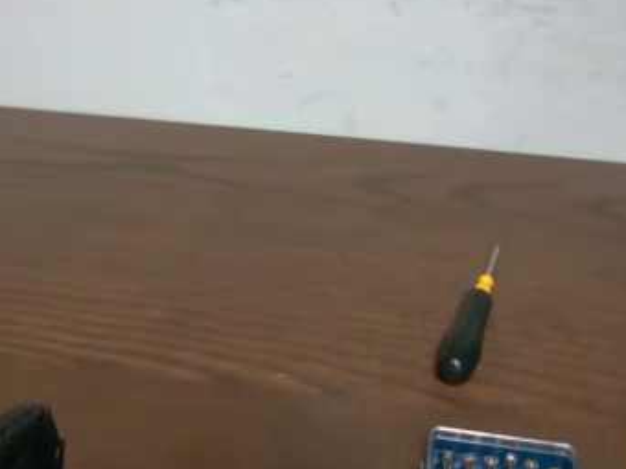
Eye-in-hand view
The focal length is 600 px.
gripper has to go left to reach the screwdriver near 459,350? No
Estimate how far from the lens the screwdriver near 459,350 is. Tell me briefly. Roughly 0.334 m from the viewpoint.
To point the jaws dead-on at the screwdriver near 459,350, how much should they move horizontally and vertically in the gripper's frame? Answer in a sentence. Move 0.058 m to the right and 0.135 m down.
